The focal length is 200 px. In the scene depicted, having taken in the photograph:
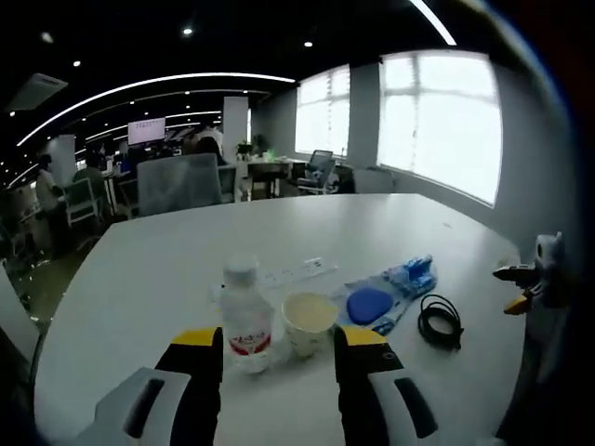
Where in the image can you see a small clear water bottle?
(246,321)

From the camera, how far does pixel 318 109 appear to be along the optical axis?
3.298 metres

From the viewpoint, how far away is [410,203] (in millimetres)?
929

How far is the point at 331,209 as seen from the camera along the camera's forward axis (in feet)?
2.612

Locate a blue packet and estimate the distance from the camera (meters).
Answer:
[409,276], 0.389 meters

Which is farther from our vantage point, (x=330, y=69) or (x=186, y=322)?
(x=330, y=69)

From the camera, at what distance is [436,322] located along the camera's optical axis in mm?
279

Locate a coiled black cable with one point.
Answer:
(440, 321)

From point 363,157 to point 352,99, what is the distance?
1008 mm

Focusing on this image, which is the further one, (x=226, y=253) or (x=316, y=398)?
(x=226, y=253)

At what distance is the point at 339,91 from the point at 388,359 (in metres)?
3.766

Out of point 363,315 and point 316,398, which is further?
point 363,315

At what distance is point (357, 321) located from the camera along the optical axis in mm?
305

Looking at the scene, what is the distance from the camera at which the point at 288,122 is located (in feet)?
13.801

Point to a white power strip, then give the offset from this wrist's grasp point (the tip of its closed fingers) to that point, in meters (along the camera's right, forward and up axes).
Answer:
[297, 272], offset (0.024, 0.315, -0.030)

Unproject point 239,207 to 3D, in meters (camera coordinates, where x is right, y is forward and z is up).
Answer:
(-0.211, 0.827, 0.125)

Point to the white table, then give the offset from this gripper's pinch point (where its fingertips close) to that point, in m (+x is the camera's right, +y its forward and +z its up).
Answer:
(139,269), offset (-0.403, 0.300, -0.040)

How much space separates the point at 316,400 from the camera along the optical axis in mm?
194

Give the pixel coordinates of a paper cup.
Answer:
[309, 321]

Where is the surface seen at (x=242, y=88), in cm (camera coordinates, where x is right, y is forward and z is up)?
(-120.6, 400.9, 386.4)

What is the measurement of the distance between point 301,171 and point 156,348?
9.648 ft

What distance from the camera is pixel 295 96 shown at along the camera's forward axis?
376.3 cm

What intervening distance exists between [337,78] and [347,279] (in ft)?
12.258
